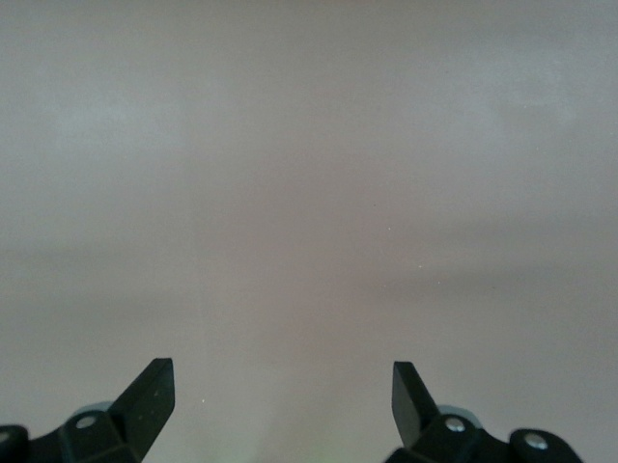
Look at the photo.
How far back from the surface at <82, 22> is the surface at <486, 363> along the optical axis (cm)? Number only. 12.1
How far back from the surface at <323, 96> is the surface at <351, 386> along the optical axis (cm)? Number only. 10.1
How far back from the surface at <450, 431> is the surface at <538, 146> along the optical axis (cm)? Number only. 45.9
